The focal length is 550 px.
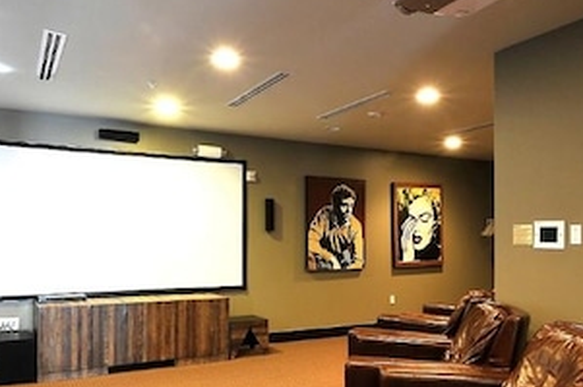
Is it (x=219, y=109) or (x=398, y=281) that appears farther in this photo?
(x=398, y=281)

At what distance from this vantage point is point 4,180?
217 inches

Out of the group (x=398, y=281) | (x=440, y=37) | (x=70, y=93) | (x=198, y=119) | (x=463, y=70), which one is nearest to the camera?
(x=440, y=37)

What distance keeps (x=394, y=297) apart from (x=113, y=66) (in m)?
5.12

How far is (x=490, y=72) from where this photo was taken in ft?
13.3

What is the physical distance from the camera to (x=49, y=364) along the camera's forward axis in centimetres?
516

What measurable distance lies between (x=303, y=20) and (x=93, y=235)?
3739mm

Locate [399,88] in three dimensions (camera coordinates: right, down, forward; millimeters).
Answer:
(900, -861, 4448)

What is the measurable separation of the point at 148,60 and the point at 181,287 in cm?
308

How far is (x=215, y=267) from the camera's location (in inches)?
255

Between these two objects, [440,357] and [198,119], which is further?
[198,119]

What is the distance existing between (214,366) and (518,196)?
355 centimetres

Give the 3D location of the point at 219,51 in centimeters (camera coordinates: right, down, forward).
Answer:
(-46, -94, 368)

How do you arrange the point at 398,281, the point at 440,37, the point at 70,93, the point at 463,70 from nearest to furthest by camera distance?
the point at 440,37, the point at 463,70, the point at 70,93, the point at 398,281

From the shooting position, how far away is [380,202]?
300 inches

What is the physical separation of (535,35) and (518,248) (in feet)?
4.40

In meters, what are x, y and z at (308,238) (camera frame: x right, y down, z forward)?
(0.25, 0.59, 7.07)

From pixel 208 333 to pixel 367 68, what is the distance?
3.33 metres

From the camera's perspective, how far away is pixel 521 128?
346cm

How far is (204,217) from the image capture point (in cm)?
644

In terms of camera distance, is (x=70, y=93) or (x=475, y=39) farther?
(x=70, y=93)

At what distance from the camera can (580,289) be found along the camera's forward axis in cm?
303

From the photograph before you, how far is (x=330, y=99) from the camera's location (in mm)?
4861
